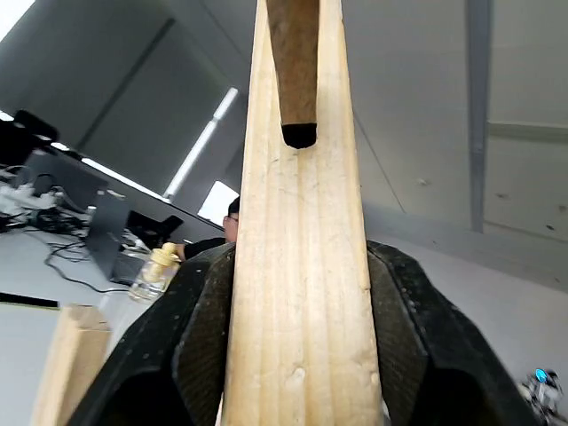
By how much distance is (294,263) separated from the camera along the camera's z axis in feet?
0.265

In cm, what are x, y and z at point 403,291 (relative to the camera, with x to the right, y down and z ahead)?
(2.5, 1.4, 6.2)

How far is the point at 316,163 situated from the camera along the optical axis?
91mm

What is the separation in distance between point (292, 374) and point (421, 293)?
0.124 feet

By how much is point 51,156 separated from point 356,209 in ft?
5.293

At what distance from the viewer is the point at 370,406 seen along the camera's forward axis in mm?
66

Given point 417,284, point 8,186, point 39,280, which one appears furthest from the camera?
point 8,186

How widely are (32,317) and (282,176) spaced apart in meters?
0.647

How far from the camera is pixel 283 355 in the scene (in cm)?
7.1

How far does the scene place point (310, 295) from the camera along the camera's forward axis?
76 millimetres

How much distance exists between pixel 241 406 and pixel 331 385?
23mm

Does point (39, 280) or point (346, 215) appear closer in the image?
point (346, 215)

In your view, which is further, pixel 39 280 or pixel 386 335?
pixel 39 280

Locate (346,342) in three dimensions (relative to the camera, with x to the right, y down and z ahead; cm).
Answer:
(1.4, 2.9, 7.1)

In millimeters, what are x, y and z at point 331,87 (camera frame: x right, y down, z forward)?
(15, -55, 104)

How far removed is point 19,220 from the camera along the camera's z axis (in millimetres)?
866

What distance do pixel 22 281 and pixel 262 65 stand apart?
0.764 m

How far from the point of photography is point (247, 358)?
0.233 feet

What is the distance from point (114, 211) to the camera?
0.878 meters

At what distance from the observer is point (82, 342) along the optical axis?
156 millimetres

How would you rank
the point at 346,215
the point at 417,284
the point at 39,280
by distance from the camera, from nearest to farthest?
the point at 417,284 → the point at 346,215 → the point at 39,280

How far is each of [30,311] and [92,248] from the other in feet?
1.596
